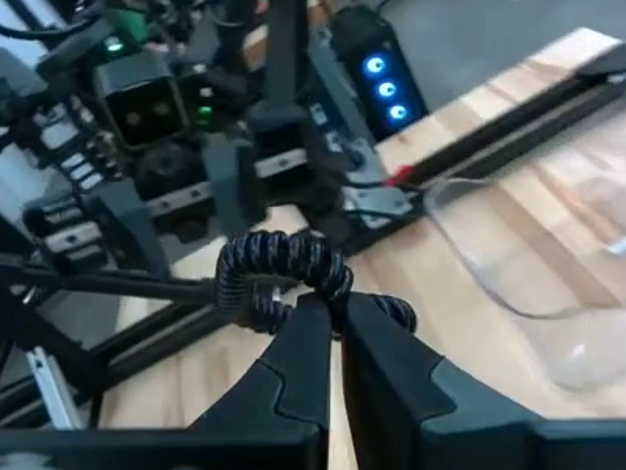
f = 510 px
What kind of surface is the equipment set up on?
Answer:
A light wooden tabletop
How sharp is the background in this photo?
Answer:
Somewhat blurry
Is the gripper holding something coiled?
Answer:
Yes, a dark coiled cord is held between the gripper's fingers.
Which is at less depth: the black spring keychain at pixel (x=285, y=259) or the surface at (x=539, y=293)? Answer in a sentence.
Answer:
For the black spring keychain at pixel (x=285, y=259) versus the surface at (x=539, y=293), closer to the camera is the black spring keychain at pixel (x=285, y=259).
